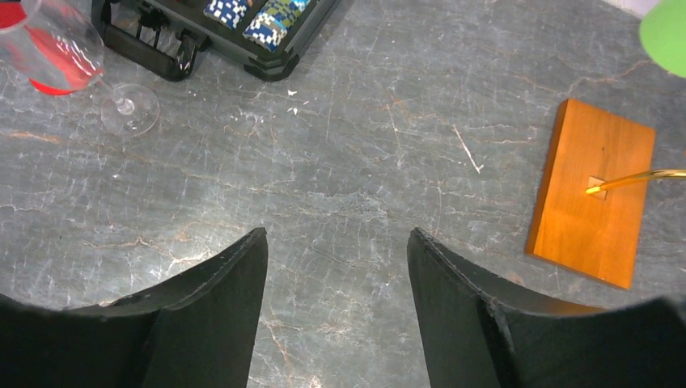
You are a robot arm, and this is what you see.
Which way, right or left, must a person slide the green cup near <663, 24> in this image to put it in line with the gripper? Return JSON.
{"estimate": "left"}
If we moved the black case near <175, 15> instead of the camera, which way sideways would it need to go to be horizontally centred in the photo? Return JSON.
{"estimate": "right"}
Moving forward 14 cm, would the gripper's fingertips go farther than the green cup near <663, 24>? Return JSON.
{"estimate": false}
